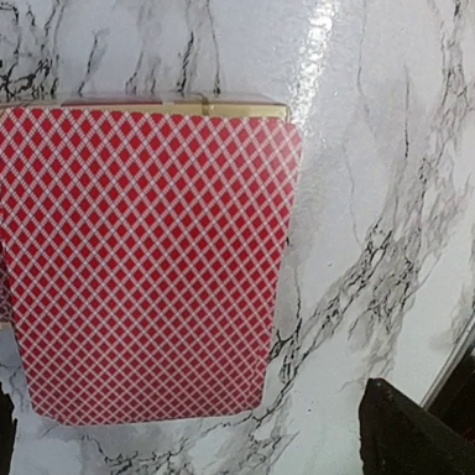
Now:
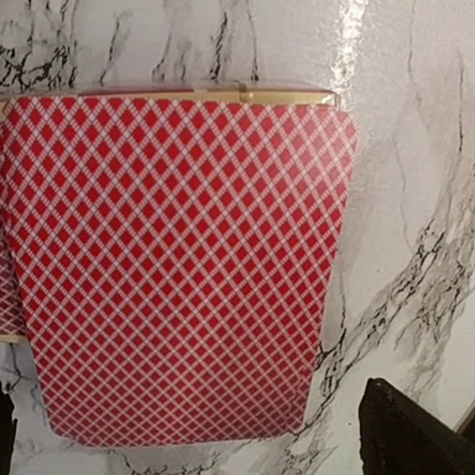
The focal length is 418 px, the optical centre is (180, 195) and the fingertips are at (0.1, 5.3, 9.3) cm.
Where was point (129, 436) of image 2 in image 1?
[104, 413]
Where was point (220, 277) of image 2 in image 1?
[184, 265]
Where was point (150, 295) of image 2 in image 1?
[123, 280]
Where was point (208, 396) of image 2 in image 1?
[175, 374]
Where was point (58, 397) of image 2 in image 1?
[40, 377]
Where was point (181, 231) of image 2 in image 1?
[150, 225]
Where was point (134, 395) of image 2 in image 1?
[108, 373]
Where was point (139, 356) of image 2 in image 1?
[113, 337]
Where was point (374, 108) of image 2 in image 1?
[324, 117]
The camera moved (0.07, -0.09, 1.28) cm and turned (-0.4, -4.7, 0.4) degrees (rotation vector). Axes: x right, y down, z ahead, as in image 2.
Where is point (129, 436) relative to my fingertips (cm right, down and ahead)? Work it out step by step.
Match in image 1: (104, 413)
Lens distortion: too large to triangulate
Depth by eye: about 9.7 cm
Right of the camera: about -1.4 cm
Down from the camera: about 6.3 cm
From the fingertips = (right, down, depth) - fingertips = (-1.4, 6.3, 9.7) - (0.1, 5.3, 9.3) = (-1.5, 1.0, 0.4) cm
Between the fingers? maybe
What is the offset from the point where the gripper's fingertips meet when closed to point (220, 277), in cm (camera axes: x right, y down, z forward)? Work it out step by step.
Match in image 1: (184, 265)
Lens distortion: small
Corrected for the turn = (184, 265) rotated by (0.4, 4.7, -0.4) degrees = (219, 262)
Disparity in y = 262 - 277 = -15 px
Pixels from centre = 262 - 195 = 67 px
Depth = (focal length * move down - pixels from centre * move ahead) / disparity = (418 * (-0.09) - 67 * 1.28) / (-15) = (-37.62 - 85.76) / (-15) = -123.38 / (-15) = 8.2 cm
Right of the camera = (x - centre x) * depth / focal length = (220 - 180) * 8.2 / 418 = 0.8 cm
Down from the camera = (y - centre y) * depth / focal length = (277 - 195) * 8.2 / 418 = 1.6 cm
From the fingertips = (right, down, depth) - fingertips = (0.8, 1.6, 8.2) - (0.1, 5.3, 9.3) = (0.7, -3.7, -1.1) cm
Between the fingers? no
